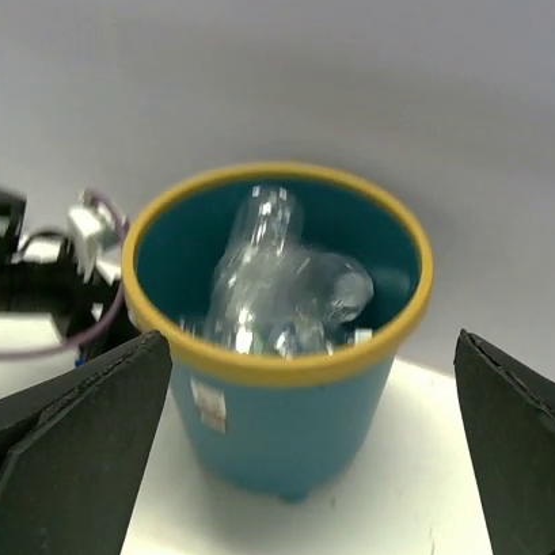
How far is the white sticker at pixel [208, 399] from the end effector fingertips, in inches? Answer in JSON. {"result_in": 11.2}
